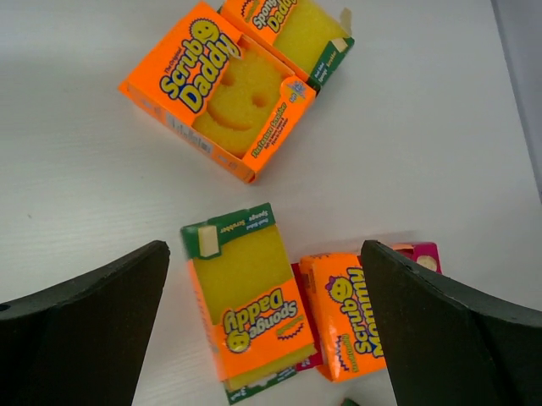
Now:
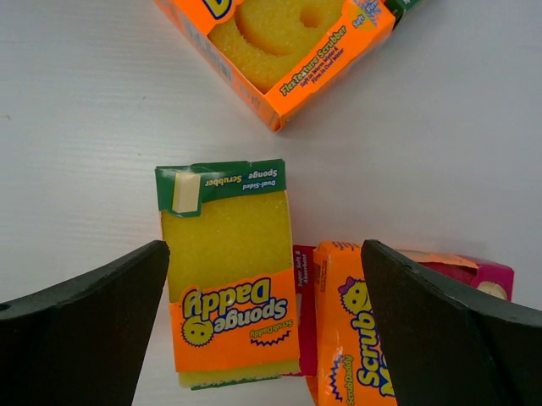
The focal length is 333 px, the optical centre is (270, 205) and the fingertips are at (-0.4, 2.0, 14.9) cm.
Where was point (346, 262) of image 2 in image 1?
[326, 266]
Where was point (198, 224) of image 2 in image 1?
[221, 262]
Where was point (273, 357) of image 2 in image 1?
[295, 346]
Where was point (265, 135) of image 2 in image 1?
[241, 188]
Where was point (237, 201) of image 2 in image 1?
[244, 239]
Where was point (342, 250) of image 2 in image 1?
[320, 259]
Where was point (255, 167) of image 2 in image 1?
[252, 211]
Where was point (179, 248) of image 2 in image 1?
[210, 282]
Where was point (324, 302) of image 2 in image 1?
[317, 299]
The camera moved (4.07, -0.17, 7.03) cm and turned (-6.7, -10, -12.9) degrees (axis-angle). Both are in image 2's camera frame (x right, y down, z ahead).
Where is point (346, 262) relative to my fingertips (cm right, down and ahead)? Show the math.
Same point in image 1: (326, 266)
Lens distortion: small
Corrected for the turn = (326, 266) rotated by (6.7, 10, 12.9) degrees = (375, 246)
Shift in x = 375 - 346 = 29 px
Pixels from centre = 375 - 270 = 105 px
Depth = (focal length * move right - pixels from centre * move ahead) / shift = (333 * 4.07 - 105 * 7.03) / 29 = (1355.31 - 738.15) / 29 = 617.16 / 29 = 21.3 cm
Right of the camera = (x - centre x) * depth / focal length = (346 - 270) * 21.3 / 333 = 4.9 cm
Down from the camera = (y - centre y) * depth / focal length = (262 - 205) * 21.3 / 333 = 3.6 cm
From the fingertips = (right, down, depth) - fingertips = (4.9, 3.6, 21.3) - (-0.4, 2.0, 14.9) = (5.3, 1.6, 6.4) cm
If I closed now, would that point be between the fingertips? no
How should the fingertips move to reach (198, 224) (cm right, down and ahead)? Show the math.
Same point in image 1: (221, 262)
Lens distortion: small
Corrected for the turn = (221, 262) rotated by (6.7, 10, 12.9) degrees = (272, 217)
Shift in x = 272 - 198 = 74 px
Pixels from centre = 272 - 270 = 2 px
Depth = (focal length * move right - pixels from centre * move ahead) / shift = (333 * 4.07 - 2 * 7.03) / 74 = (1355.31 - 14.06) / 74 = 1341.25 / 74 = 18.1 cm
Right of the camera = (x - centre x) * depth / focal length = (198 - 270) * 18.1 / 333 = -3.9 cm
Down from the camera = (y - centre y) * depth / focal length = (224 - 205) * 18.1 / 333 = 1.0 cm
From the fingertips = (right, down, depth) - fingertips = (-3.9, 1.0, 18.1) - (-0.4, 2.0, 14.9) = (-3.5, -1.0, 3.2) cm
If I closed now, would that point be between the fingertips? no
